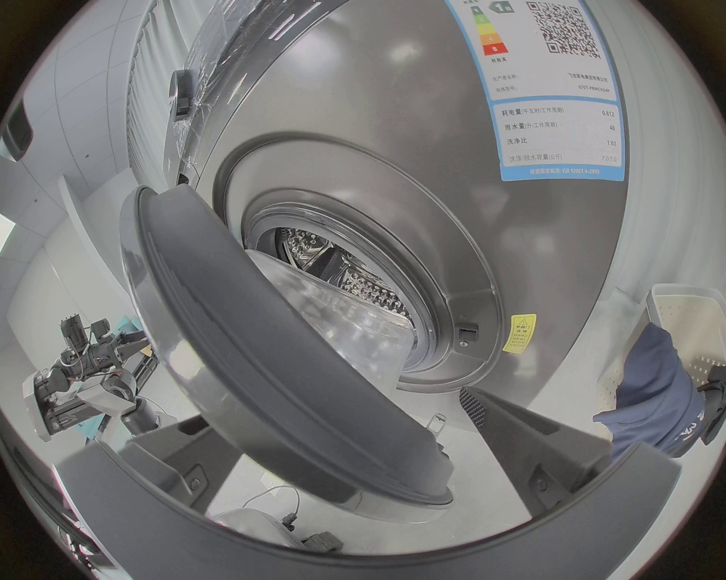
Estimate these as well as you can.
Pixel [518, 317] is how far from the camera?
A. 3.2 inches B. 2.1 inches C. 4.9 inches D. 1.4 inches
C

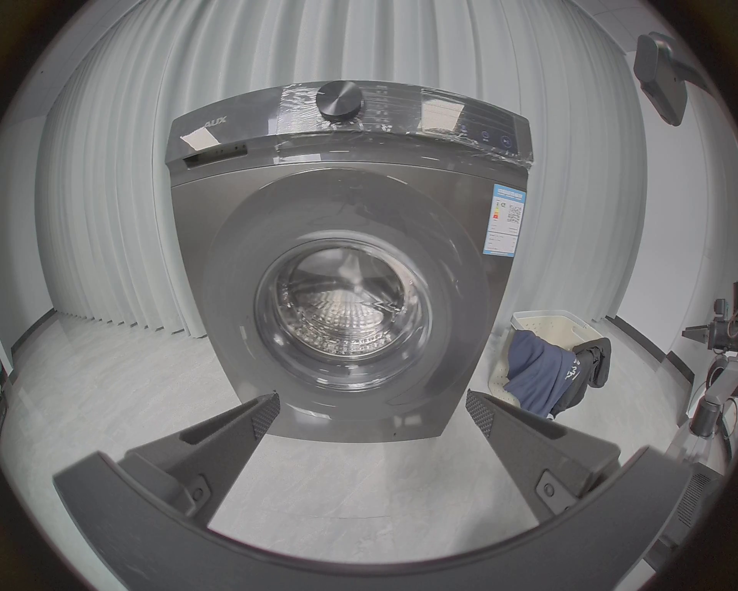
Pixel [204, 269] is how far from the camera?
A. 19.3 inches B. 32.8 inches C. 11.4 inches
C

